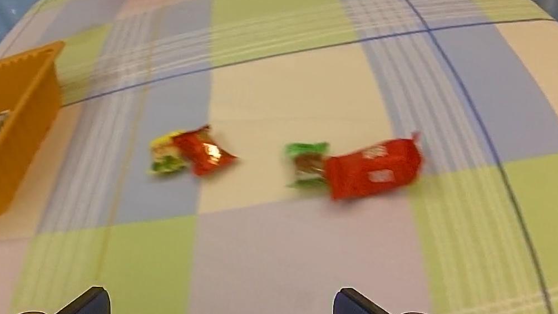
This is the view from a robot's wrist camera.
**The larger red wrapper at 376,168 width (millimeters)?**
About 31 mm.

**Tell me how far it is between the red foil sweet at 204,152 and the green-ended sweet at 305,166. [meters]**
About 0.078 m.

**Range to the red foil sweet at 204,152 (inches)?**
About 12.3 in.

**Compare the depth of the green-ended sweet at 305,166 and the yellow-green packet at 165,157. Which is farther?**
The yellow-green packet.

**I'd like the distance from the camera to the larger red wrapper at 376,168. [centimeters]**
About 24.7 cm.

